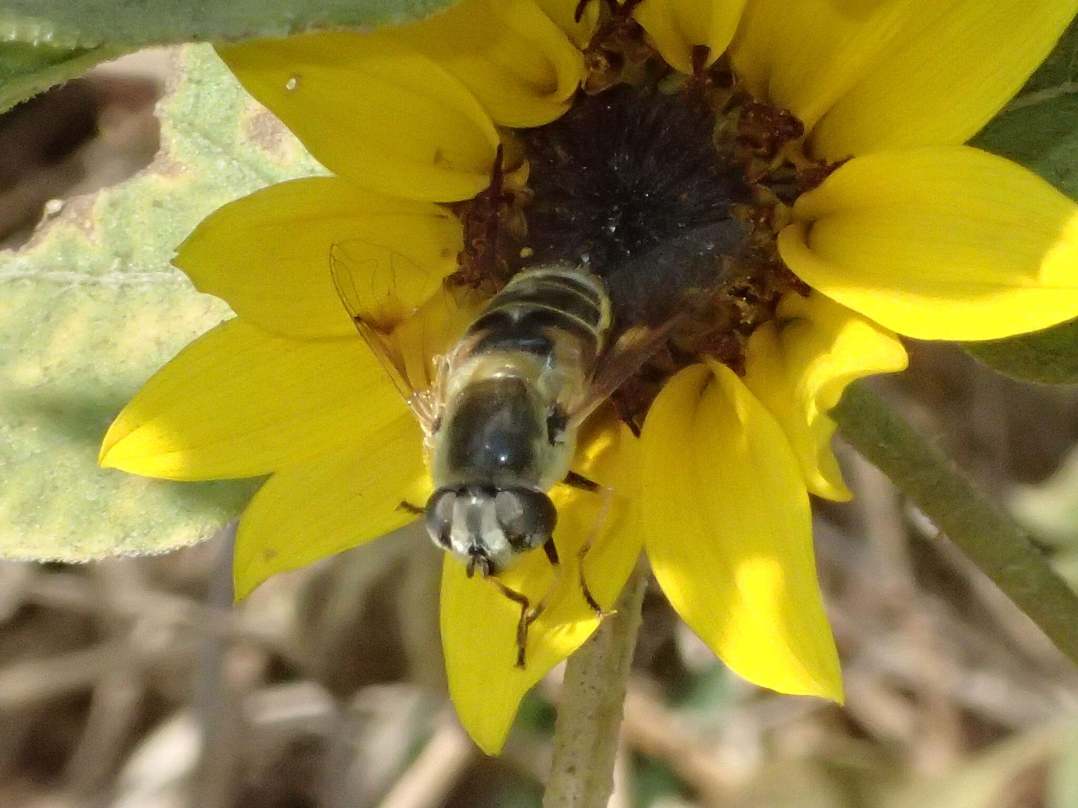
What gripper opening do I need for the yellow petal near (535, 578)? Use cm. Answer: Somewhere near 0.6 cm.
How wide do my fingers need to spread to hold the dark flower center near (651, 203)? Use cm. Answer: Roughly 1.3 cm.
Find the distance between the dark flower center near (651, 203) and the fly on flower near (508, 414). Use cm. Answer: I'd say 1.0 cm.
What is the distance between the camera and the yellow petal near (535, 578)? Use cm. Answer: That's 8.8 cm.
